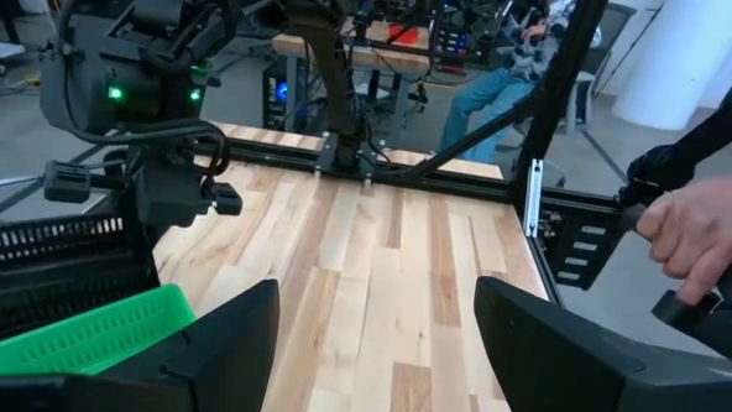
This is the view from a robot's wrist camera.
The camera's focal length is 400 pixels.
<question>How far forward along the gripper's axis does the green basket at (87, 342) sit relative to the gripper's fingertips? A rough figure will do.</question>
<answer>0.21 m</answer>
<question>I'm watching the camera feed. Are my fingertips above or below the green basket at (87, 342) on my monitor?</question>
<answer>Above</answer>
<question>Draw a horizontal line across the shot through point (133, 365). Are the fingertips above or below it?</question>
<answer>Above</answer>
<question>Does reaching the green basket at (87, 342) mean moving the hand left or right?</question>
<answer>Left</answer>
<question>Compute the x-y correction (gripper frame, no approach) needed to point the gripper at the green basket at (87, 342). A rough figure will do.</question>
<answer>Left by 0.24 m; down by 0.17 m</answer>
